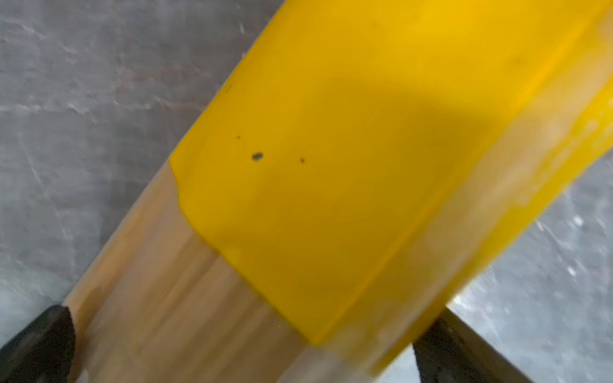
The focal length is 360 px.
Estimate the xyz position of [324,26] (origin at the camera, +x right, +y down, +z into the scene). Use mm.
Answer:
(3, -29, 66)

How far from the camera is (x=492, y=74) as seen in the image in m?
0.070

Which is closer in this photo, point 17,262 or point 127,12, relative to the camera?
point 127,12

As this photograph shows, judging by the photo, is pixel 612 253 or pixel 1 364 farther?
pixel 612 253

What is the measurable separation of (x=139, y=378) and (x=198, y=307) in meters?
0.020

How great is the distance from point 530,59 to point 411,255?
0.040m

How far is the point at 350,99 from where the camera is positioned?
2.71 inches

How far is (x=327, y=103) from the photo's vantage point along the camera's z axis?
2.71 inches

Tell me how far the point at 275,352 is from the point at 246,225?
0.083ft

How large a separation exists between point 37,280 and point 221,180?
0.079 meters

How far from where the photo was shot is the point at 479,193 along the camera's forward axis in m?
0.076

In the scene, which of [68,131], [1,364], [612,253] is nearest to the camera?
[1,364]

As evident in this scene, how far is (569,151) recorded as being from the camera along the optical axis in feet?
0.249

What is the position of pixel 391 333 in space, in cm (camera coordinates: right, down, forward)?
(1.6, 2.6, 8.4)

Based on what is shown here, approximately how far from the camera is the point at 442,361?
0.096 metres

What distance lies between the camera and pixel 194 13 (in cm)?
8.4

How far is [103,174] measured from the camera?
96mm

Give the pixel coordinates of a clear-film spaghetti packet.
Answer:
(372,87)
